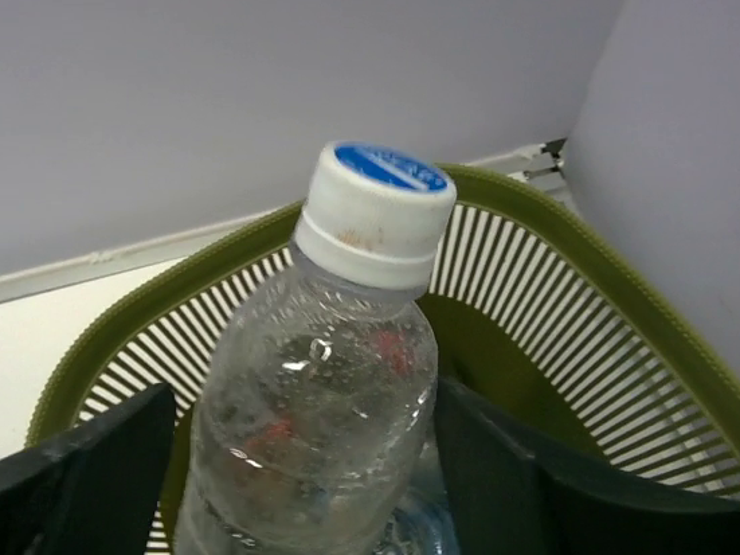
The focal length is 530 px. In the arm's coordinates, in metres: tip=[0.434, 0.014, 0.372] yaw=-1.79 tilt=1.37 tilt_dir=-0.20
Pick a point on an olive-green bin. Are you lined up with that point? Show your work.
Olive-green bin: at (541, 317)
Going straight down, the gripper lands at: (303, 391)
Error right in the image ≈ 0.101 m
Error up in the image ≈ 0.072 m
Image right, in the arm's axes = (cos(yaw), sin(yaw)) = (cos(-1.79), sin(-1.79)) = (-0.217, -0.976)
Image up, in the arm's axes = (-sin(yaw), cos(yaw)) = (0.976, -0.217)
Move = error right × image right + error up × image up = 0.101 × (-0.217, -0.976) + 0.072 × (0.976, -0.217) = (0.048, -0.114) m
New position = tip + move = (0.434, 0.014) + (0.048, -0.114) = (0.482, -0.100) m
Distance to move = √(0.048² + (-0.114)²) = 0.124 m
Lined up (within 0.02 m)? 0.124 ≥ 0.02, so no
